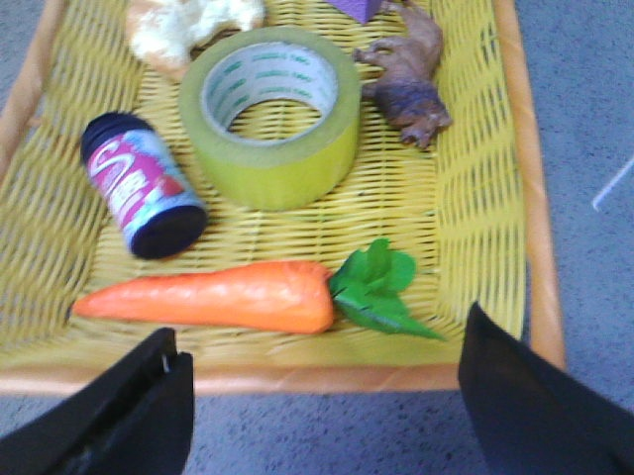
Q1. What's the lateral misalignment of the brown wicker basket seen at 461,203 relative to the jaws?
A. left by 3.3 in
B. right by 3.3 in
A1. B

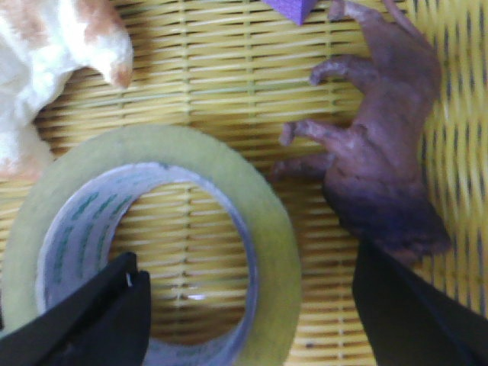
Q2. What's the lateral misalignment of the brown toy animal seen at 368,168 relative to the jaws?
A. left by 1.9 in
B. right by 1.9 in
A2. B

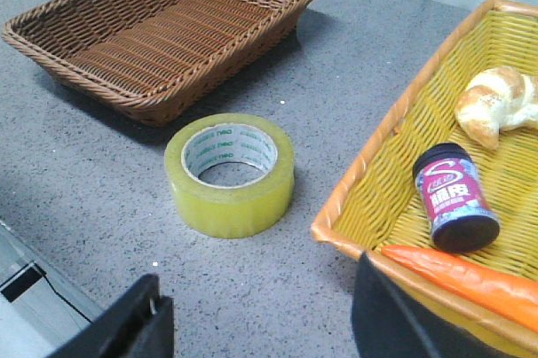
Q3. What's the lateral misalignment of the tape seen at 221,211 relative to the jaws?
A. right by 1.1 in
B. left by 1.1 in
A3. B

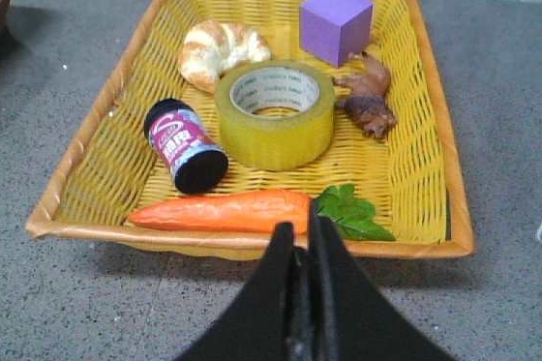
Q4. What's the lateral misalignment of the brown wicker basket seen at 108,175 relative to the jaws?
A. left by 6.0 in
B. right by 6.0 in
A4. A

